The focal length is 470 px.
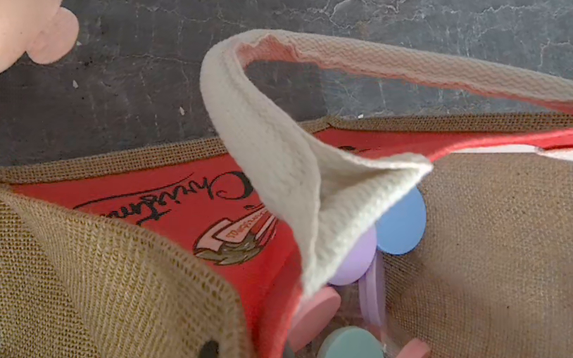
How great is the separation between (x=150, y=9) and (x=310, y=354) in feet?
0.724

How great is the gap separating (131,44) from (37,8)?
0.094m

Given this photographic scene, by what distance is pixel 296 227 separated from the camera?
97 millimetres

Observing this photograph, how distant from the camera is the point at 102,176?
0.812 ft

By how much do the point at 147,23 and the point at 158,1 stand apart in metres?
0.017

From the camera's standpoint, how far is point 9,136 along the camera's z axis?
264 mm

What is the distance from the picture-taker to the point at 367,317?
0.950 ft

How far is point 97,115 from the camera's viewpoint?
0.952 ft

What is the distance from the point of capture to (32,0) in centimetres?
20.1

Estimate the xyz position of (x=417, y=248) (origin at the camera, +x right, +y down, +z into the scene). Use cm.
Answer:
(7.8, 3.7, 30.8)

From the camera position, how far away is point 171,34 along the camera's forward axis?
1.025 feet

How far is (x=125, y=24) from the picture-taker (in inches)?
11.59

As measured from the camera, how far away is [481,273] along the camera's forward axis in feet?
0.919

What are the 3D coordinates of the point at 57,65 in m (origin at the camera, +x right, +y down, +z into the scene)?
(-0.142, -0.066, 0.274)

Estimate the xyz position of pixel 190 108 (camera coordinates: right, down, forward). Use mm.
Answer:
(-68, -48, 324)
